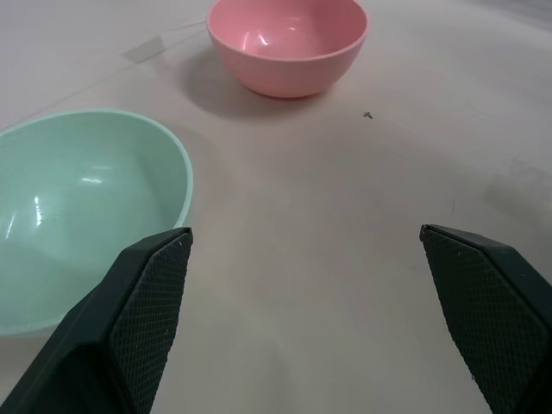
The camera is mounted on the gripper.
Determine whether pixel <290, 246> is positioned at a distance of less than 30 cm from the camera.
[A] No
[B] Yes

[B] Yes

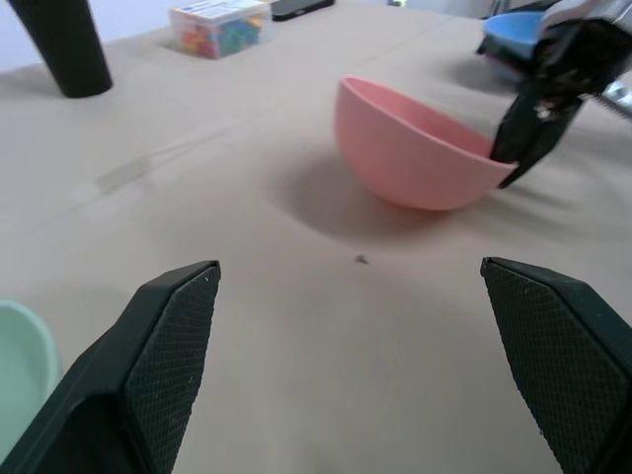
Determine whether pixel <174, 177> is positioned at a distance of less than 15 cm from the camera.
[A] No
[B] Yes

[A] No

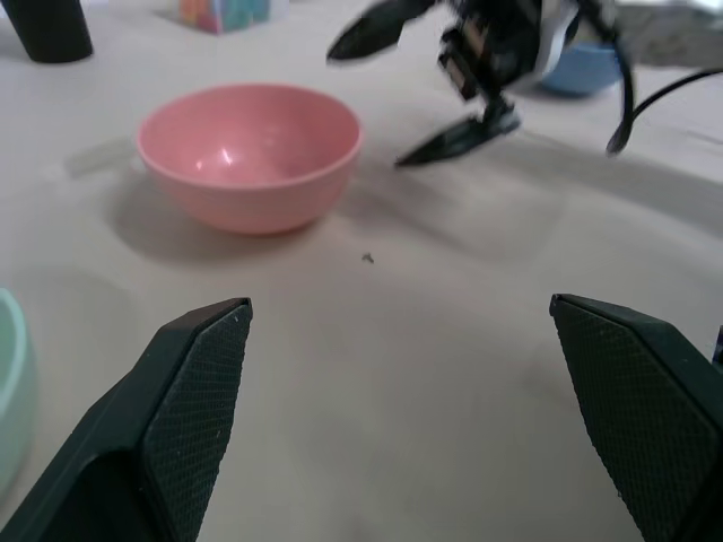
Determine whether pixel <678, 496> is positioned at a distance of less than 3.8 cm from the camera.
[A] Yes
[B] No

[B] No

